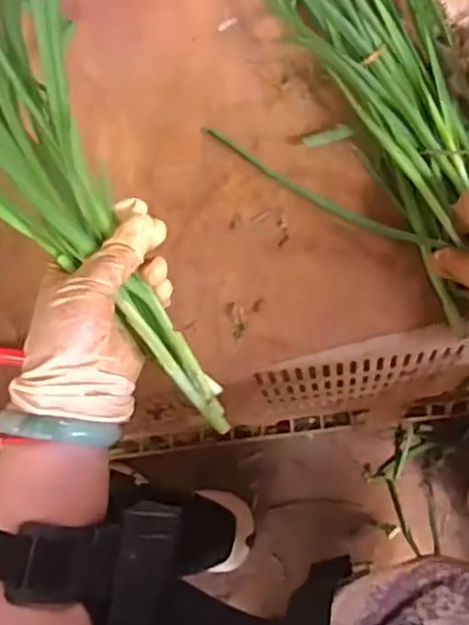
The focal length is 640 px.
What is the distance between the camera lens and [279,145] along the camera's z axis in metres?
0.51

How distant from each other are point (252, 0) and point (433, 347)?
1.113ft

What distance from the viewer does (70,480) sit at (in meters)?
0.38

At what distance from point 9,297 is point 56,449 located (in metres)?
0.18

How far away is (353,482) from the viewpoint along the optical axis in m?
0.82

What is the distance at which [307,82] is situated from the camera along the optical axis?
1.700 feet

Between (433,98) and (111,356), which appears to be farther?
(433,98)

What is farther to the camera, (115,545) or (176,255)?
(176,255)

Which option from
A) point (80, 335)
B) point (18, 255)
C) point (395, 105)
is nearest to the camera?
point (80, 335)

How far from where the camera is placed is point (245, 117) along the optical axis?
0.52m

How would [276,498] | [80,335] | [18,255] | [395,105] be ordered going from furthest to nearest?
[276,498] → [18,255] → [395,105] → [80,335]

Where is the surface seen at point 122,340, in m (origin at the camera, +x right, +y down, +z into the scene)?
(-0.066, 0.014, 0.408)

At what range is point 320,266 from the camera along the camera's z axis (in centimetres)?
48.2

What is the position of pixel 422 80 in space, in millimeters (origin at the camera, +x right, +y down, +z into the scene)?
(150, -186, 480)

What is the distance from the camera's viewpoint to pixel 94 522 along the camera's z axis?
38.8cm

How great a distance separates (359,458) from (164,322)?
1.560 feet

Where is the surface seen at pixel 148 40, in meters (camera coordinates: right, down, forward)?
(-0.075, -0.242, 0.554)

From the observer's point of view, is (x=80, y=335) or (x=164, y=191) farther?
(x=164, y=191)

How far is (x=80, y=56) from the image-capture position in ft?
1.83

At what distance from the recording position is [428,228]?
470mm

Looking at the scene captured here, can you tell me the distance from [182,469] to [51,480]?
46.4 cm

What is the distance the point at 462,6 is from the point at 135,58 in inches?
11.18

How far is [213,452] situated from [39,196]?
473 mm
